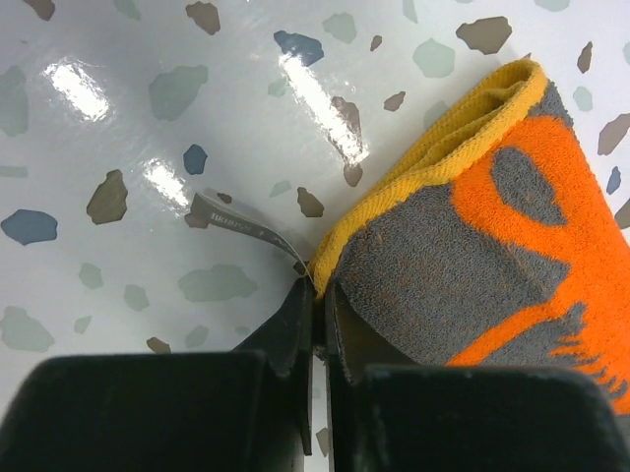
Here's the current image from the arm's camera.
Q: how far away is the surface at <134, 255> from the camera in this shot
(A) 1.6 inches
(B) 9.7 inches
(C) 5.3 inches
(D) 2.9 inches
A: C
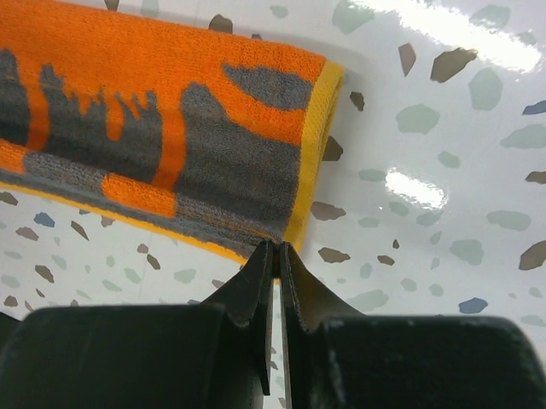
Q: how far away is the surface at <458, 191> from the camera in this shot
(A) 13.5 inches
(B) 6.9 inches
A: B
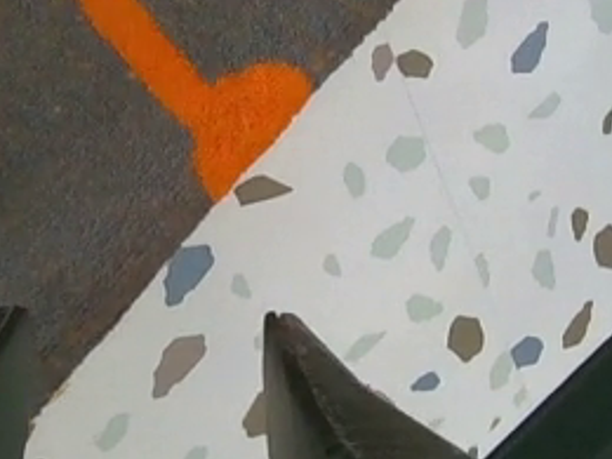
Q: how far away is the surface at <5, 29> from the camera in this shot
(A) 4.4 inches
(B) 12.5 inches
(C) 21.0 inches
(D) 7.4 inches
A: D
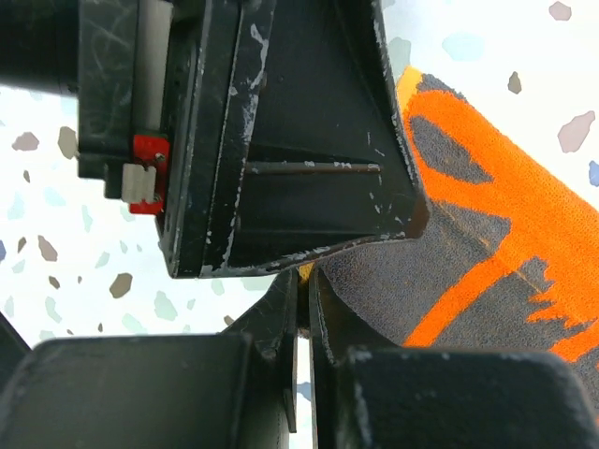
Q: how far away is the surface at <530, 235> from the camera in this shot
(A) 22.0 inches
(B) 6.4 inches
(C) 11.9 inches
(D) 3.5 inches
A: B
